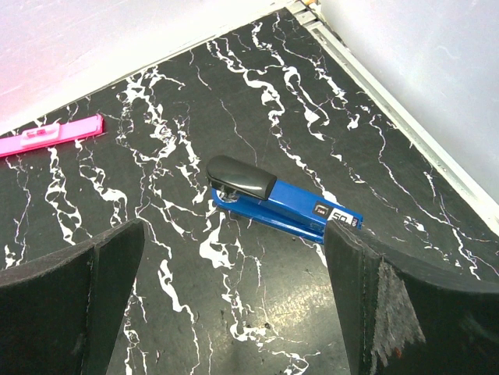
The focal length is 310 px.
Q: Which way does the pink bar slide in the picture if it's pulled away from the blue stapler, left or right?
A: left
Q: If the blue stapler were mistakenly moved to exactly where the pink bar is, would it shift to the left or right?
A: left
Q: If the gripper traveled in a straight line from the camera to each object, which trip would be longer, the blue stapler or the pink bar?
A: the pink bar
